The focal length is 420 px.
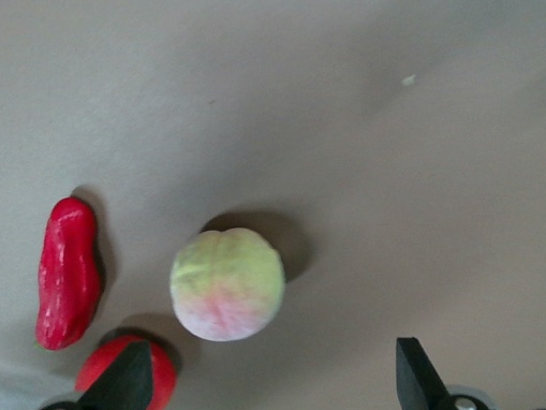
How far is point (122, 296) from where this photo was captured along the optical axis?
0.35 metres

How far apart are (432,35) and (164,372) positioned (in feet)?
1.05

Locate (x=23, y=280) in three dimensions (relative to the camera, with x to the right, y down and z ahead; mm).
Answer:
(-206, 62, 356)

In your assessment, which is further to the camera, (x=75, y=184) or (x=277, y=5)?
(x=75, y=184)

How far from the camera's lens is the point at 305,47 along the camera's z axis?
0.24 meters

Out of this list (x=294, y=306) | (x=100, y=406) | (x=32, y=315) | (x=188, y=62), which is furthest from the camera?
(x=32, y=315)

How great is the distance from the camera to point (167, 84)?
0.851ft

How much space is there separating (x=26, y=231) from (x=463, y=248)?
32.8 centimetres

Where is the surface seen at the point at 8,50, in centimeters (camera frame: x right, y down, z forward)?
(-16.4, -9.6, 26.4)

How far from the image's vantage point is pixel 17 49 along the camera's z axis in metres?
0.26

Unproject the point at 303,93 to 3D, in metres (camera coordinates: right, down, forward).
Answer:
(0.018, -0.068, 0.250)

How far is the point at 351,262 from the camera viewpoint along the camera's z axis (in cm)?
30.5

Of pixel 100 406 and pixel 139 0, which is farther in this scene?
pixel 139 0

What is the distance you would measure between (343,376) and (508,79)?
27.2cm

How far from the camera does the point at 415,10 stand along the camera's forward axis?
8.61 inches

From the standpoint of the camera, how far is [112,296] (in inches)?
13.89

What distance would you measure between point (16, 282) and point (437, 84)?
14.12 inches

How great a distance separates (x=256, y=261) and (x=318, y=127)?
94 mm

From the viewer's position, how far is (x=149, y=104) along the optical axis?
0.878ft

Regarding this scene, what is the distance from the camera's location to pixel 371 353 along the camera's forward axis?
1.139 feet

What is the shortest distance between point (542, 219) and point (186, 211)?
0.25 meters

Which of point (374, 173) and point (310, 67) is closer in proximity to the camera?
point (310, 67)

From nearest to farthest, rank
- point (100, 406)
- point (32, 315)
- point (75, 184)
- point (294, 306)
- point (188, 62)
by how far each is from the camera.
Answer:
point (100, 406) < point (188, 62) < point (75, 184) < point (294, 306) < point (32, 315)
